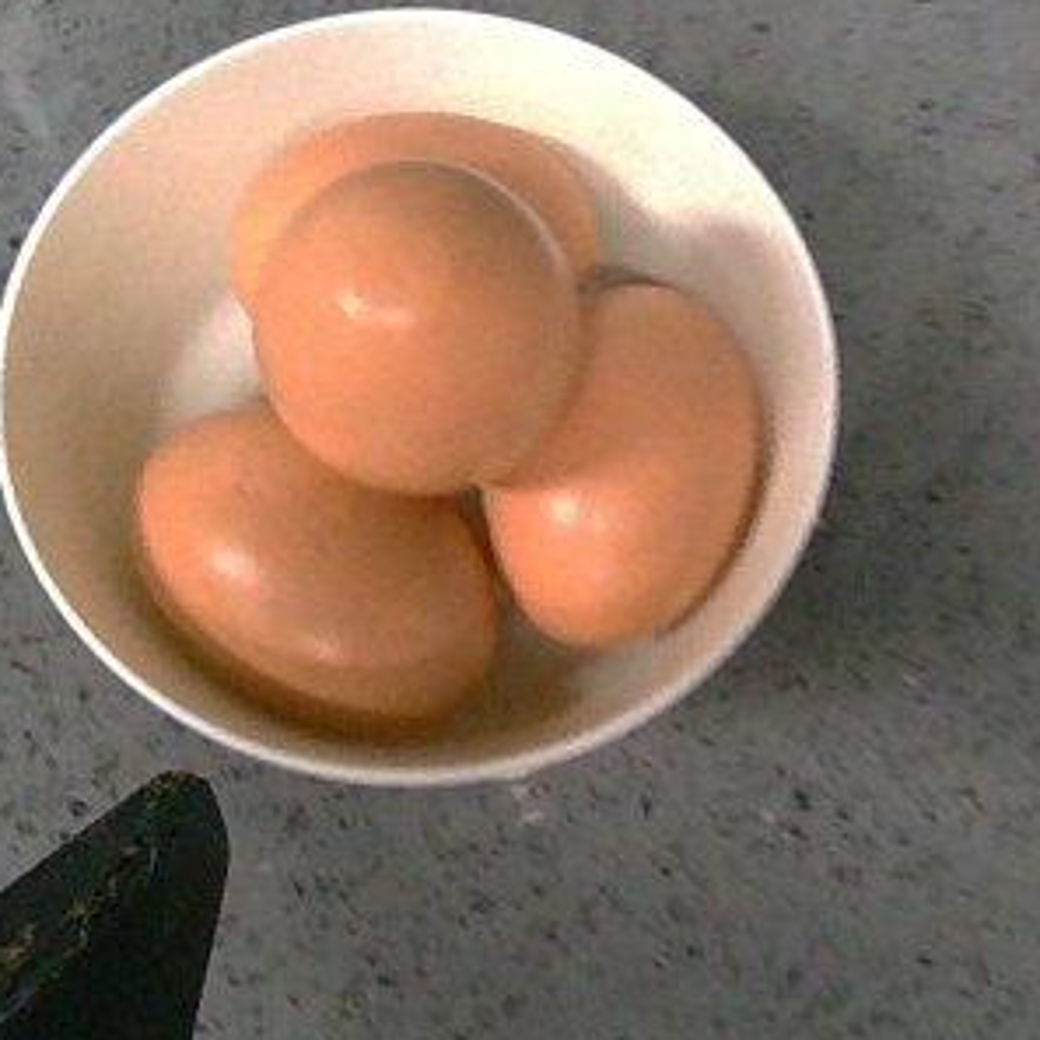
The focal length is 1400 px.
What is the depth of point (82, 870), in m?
0.086
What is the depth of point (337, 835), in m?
0.219
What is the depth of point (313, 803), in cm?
22.0
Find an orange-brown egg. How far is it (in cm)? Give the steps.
Position in the image: (327, 593)
Opposite edges: (136, 492), (487, 667)
Size in pixels = sqrt((487 - 136)^2 + (667 - 492)^2) = 392 px
True size ≈ 5.6 cm
Distance from the camera = focal length * true size / size in pixels = 1400 * 5.6 / 392 = 20.0 cm
